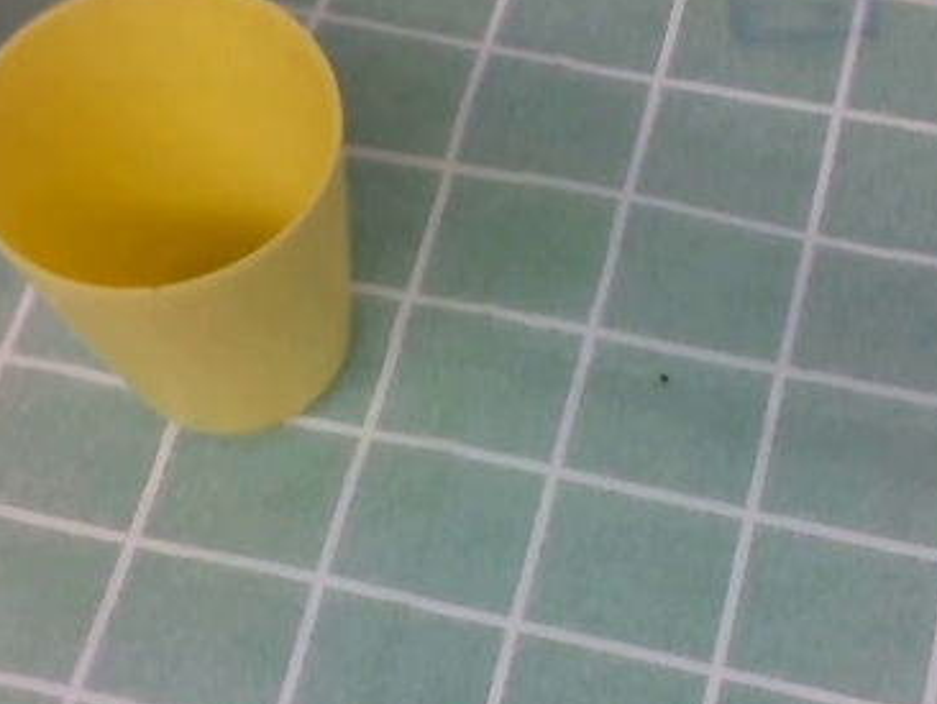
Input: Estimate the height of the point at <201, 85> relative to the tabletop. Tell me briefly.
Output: Its height is 2.4 inches.
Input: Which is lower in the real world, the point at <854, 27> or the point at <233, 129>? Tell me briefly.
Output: The point at <854, 27> is lower.
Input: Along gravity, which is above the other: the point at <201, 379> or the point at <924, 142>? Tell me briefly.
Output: The point at <201, 379> is higher.
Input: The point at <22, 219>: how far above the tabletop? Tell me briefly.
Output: It's 2.6 inches up.
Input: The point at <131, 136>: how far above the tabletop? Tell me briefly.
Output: It's 2.0 inches up.
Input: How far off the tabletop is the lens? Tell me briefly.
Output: It's 13.7 inches up.
